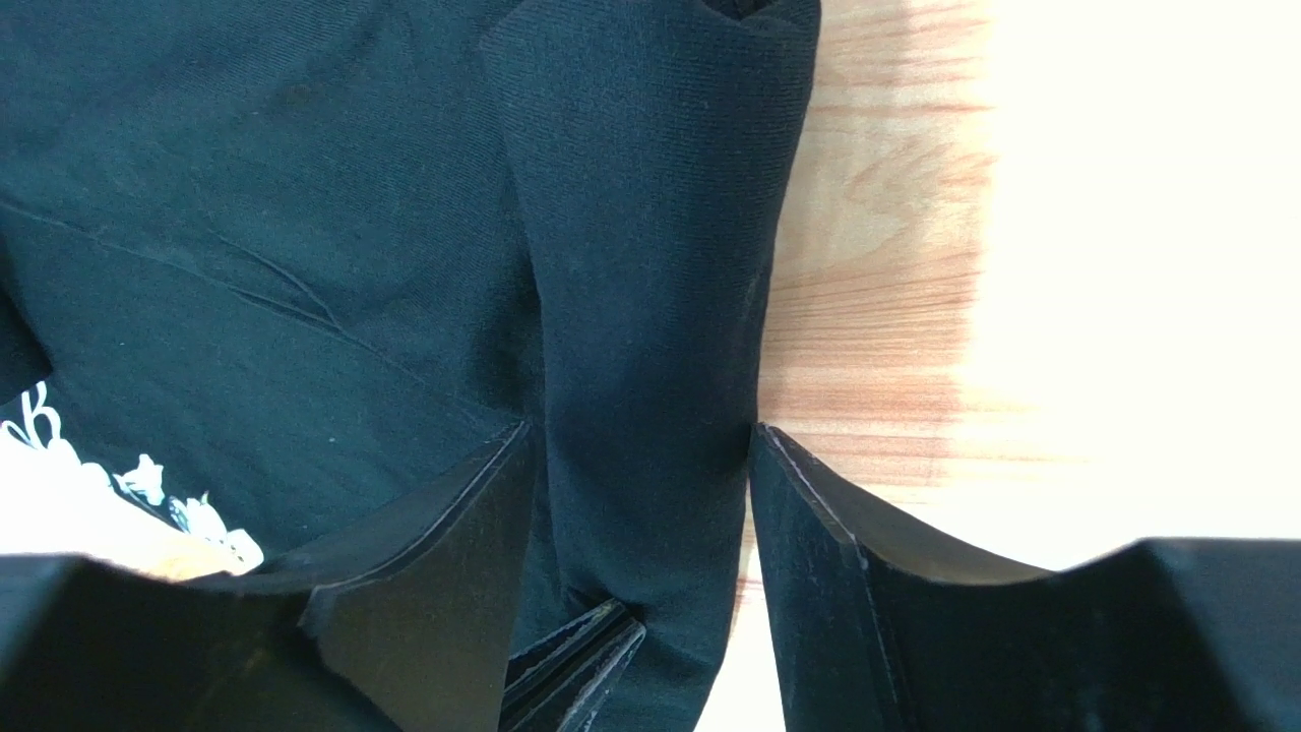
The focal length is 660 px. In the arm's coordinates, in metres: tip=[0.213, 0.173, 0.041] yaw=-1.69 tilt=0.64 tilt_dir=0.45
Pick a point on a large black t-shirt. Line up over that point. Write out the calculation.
Large black t-shirt: pixel (390, 217)
Where the gripper would land: (639, 439)
Error right in the picture ≈ -0.079 m
Error up in the picture ≈ 0.045 m
Picture right, in the arm's axes = (cos(yaw), sin(yaw)) = (cos(-1.69), sin(-1.69)) = (-0.119, -0.993)
Picture up, in the arm's axes = (-sin(yaw), cos(yaw)) = (0.993, -0.119)
Move = error right * picture right + error up * picture up = -0.079 * (-0.119, -0.993) + 0.045 * (0.993, -0.119) = (0.054, 0.073) m
Goal = tip + move = (0.213, 0.173) + (0.054, 0.073) = (0.267, 0.246) m
Distance to move = sqrt(0.054^2 + 0.073^2) = 0.091 m
Already lined up (within 0.02 m)? 0.091 >= 0.02, so no
